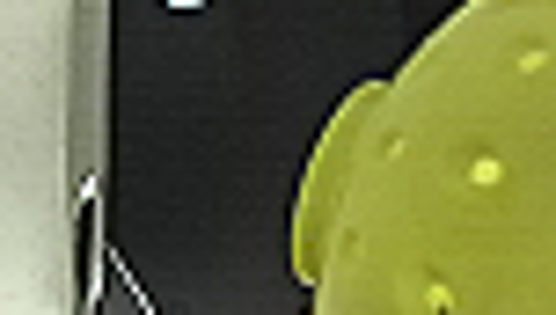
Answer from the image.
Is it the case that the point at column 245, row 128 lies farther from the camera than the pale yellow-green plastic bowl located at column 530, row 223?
yes
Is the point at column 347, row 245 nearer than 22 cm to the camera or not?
yes
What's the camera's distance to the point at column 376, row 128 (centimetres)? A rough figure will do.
Around 13 cm.
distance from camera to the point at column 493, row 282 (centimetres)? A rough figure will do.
Somewhere near 10 cm.
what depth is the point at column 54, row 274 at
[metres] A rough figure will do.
0.72 m from the camera.
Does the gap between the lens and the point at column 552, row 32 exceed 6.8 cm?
yes
